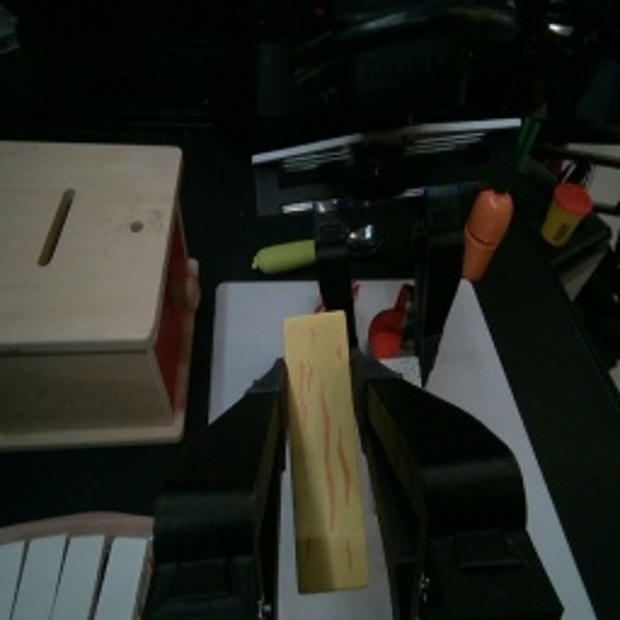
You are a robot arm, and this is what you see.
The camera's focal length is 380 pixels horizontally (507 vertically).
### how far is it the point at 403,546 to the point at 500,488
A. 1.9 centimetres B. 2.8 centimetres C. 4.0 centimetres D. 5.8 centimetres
C

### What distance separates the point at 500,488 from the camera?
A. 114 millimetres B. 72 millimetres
B

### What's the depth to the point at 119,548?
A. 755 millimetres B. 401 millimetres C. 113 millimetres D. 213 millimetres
D

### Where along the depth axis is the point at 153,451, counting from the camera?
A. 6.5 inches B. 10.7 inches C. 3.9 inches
B

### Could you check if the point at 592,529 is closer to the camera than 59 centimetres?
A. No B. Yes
B

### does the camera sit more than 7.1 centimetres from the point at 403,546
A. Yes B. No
A

